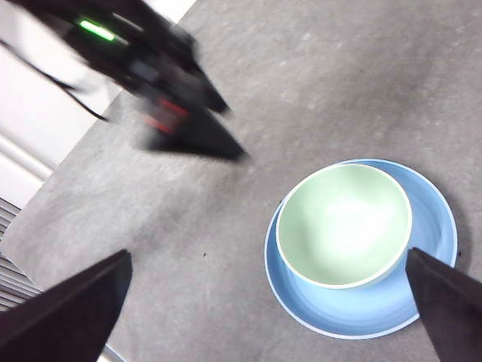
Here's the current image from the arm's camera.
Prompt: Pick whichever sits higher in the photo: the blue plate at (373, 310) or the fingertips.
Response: The fingertips.

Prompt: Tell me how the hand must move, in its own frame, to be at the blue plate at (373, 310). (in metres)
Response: Right 0.100 m / down 0.183 m / forward 0.182 m.

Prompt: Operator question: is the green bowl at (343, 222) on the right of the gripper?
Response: Yes.

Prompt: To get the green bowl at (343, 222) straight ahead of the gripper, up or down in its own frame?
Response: Down.

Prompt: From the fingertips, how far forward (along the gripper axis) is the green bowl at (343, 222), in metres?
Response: 0.272 m.

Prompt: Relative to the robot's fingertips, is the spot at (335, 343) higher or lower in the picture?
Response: Lower.

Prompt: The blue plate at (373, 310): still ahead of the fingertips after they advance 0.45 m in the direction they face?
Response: No.

